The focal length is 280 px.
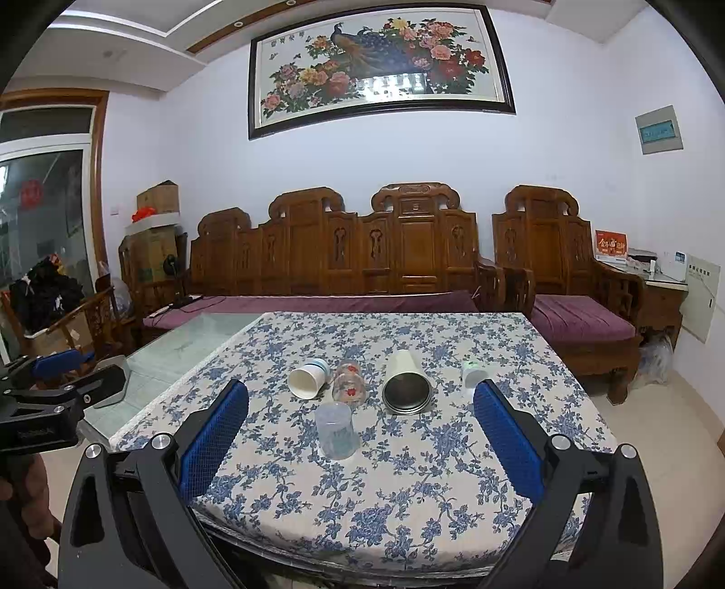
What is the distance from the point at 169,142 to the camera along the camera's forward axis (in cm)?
180.9

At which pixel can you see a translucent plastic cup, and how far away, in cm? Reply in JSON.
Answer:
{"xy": [336, 430], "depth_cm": 37.4}

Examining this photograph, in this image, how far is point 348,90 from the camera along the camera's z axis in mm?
1428

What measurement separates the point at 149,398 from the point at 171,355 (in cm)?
26.2

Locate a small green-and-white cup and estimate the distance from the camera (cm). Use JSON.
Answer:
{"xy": [472, 372], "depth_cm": 50.8}

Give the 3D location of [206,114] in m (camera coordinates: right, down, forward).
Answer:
(-1.295, -1.604, 1.664)

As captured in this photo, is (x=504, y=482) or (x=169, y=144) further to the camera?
(x=169, y=144)

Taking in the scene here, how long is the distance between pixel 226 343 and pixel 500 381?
79.8cm

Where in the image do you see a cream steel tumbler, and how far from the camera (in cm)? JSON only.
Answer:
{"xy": [405, 383], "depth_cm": 50.2}

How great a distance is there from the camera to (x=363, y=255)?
1.660 m

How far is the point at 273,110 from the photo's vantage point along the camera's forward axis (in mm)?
1565

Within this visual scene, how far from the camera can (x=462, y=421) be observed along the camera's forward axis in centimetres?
44.9

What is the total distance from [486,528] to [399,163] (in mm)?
1726

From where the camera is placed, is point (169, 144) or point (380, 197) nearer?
point (380, 197)

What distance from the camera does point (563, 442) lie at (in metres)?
0.061

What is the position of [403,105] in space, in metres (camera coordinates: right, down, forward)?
(0.267, -1.244, 1.400)

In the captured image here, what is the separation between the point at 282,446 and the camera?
419mm

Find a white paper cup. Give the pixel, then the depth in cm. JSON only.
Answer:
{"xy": [308, 379], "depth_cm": 54.6}

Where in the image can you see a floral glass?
[349, 385]

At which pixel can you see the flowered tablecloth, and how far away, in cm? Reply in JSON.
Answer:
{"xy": [408, 498], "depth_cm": 31.1}

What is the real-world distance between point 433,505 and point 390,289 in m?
1.387

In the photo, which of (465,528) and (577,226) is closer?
(465,528)

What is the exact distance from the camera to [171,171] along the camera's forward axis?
1.894 meters
